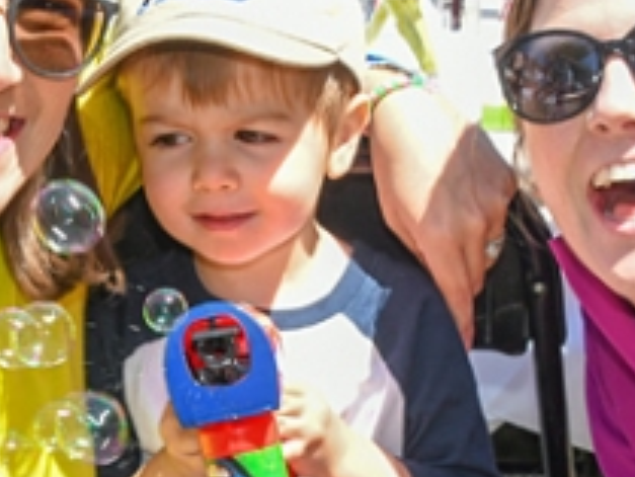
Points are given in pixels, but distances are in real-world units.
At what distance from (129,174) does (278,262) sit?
8.6 inches

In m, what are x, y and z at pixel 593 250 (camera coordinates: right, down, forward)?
(0.28, 0.01, 1.92)

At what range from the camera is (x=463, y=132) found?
2215mm

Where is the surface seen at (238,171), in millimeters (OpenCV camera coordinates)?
(-87, -73, 2109)

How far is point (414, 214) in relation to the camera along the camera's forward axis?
216 centimetres

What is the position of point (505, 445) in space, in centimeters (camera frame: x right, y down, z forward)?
(34, 38, 350)

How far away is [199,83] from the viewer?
2.13 meters

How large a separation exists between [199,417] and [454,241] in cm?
40

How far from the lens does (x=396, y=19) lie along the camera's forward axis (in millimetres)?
3028

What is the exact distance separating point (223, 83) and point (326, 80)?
0.13 metres

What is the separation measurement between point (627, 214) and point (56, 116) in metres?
0.60

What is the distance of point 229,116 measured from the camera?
7.02 feet

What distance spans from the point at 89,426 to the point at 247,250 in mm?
262

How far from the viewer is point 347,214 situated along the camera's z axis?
2314mm

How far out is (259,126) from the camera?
2.14 m

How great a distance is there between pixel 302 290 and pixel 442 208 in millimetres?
191

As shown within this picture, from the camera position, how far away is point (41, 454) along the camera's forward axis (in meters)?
2.08

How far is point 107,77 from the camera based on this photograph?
2.23 meters
